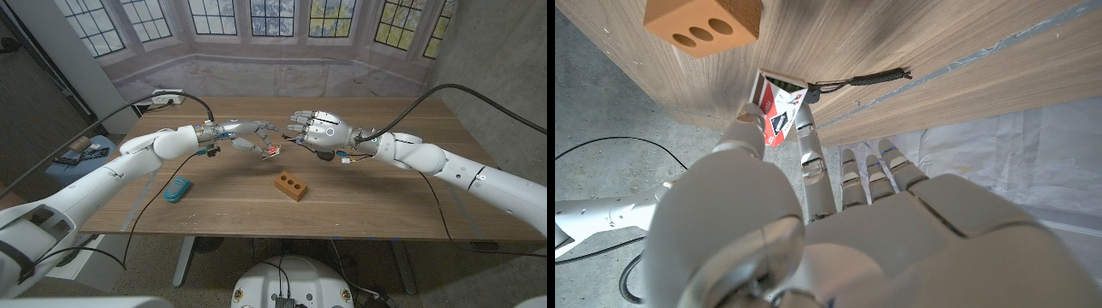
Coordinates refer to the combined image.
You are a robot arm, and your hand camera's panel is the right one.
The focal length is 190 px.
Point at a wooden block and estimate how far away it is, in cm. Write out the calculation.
Location: (702, 21)
Opposite edges: (645, 28), (758, 28)
Apparent span = 758 - 645 = 113 px
Physical span ~ 11.0 cm
Depth = focal length * physical span / apparent span = 190 * 11.0 / 113 = 18.5 cm
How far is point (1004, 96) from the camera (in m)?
0.342
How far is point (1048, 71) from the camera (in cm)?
26.4
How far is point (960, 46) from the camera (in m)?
0.231
